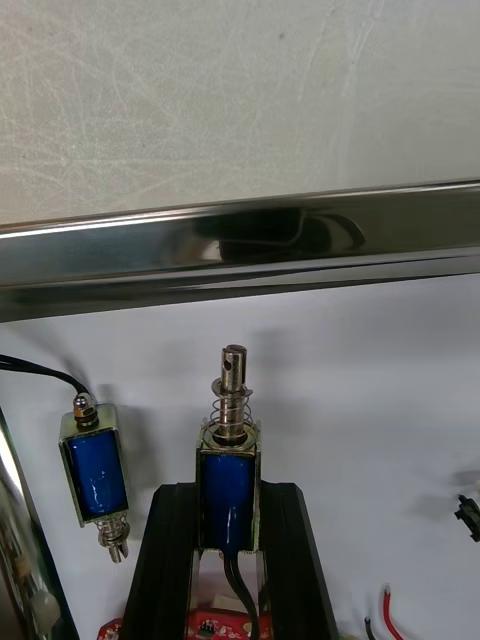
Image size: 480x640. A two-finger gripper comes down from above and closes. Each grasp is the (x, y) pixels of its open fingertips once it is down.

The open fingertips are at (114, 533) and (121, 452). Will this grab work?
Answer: No

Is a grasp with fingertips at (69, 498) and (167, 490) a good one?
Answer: Yes

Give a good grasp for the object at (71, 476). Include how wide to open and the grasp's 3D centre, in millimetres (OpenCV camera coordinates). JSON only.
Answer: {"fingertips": [[54, 480], [175, 467]], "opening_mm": 38, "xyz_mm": [-36, 50, 120]}

